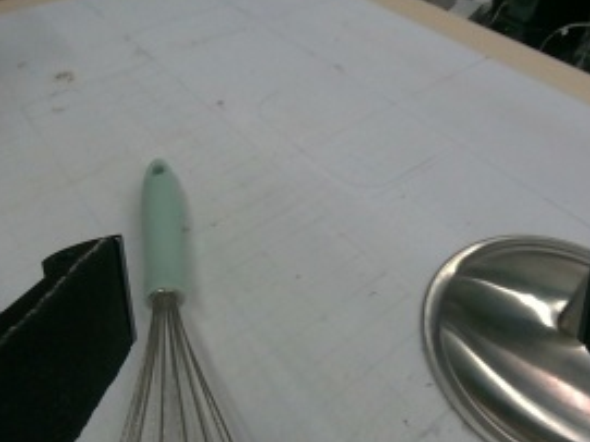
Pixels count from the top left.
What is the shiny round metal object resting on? It is resting on a white tabletop covering.
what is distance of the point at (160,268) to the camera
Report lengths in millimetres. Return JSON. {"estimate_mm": 259}
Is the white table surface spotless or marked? Marked with faint lines and small stains
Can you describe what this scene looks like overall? A whisk with a pale green handle lies on a white, lightly marked table surface, with a shiny round metal object off to the right. Dark gripper parts show at the edges of the view. The table has a light wood-coloured edge, and beyond it in the upper right corner is a dark area with some cables.
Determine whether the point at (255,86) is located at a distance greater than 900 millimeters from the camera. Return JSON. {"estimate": false}
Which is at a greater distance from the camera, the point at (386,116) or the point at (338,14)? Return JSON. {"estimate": "point at (338,14)"}
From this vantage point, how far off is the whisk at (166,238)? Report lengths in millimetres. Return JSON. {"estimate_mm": 277}
